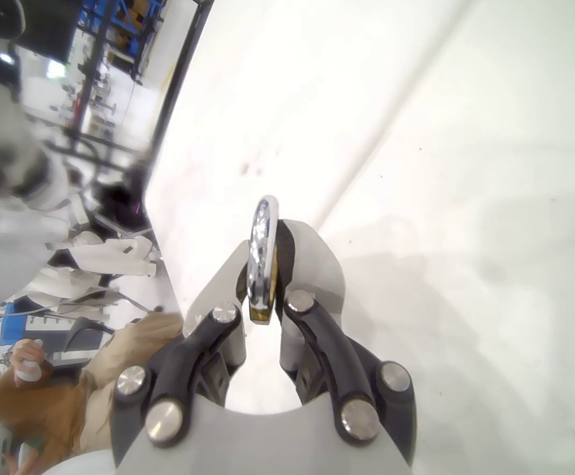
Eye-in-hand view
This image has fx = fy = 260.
From the viewpoint of this photo, the lock at pixel (258, 273) is 3 inches away.
From the viewpoint of this photo, the point at (536, 409) is 4 inches away.
From the viewpoint of this photo, the point at (68, 59) is 108 inches away.
